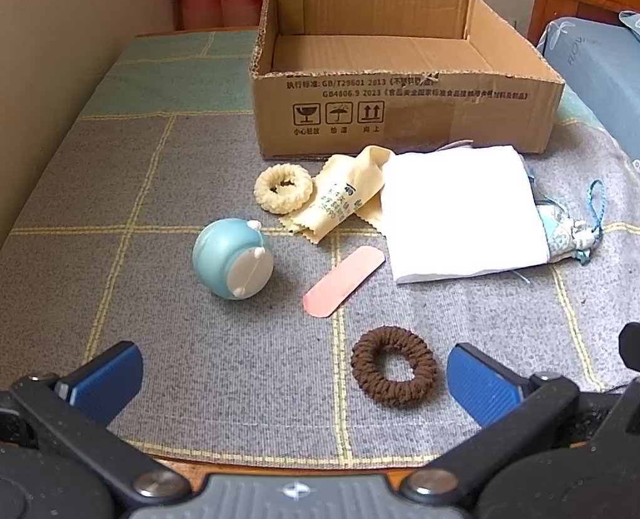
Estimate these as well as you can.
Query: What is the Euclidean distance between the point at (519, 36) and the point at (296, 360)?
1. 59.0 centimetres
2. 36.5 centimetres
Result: 2
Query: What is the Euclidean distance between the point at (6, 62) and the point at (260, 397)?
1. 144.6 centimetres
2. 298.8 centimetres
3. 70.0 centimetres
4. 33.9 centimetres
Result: 4
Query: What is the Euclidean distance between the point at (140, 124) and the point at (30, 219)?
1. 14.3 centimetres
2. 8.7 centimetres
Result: 1
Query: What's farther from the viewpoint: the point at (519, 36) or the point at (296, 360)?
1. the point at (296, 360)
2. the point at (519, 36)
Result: 2
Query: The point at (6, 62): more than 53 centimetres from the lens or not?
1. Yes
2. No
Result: 2
